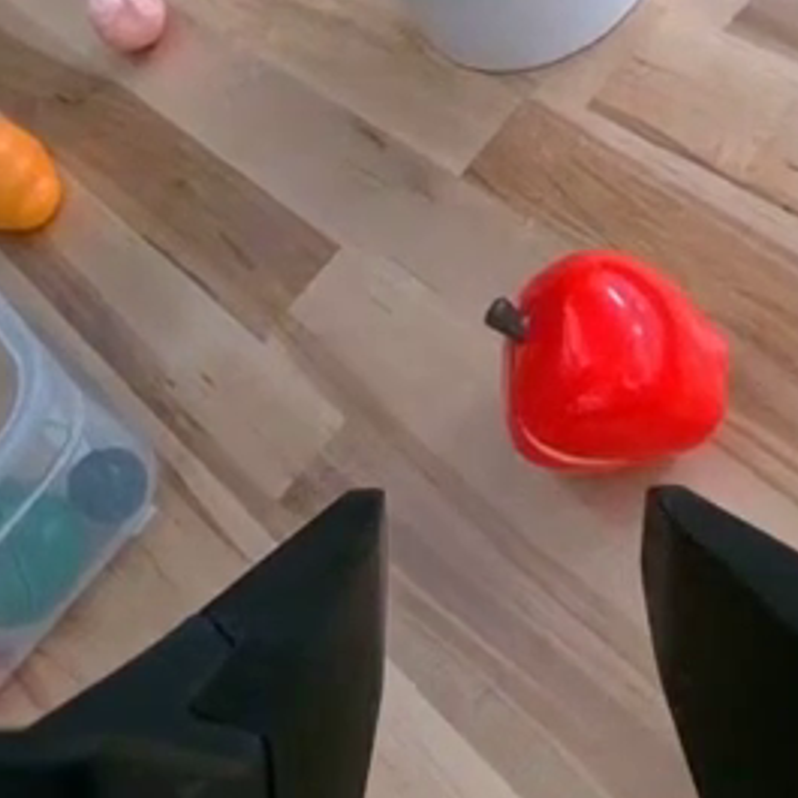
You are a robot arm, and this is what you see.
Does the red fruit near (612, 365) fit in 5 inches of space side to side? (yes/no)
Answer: yes
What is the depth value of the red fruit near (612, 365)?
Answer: 0.239 metres from the camera.
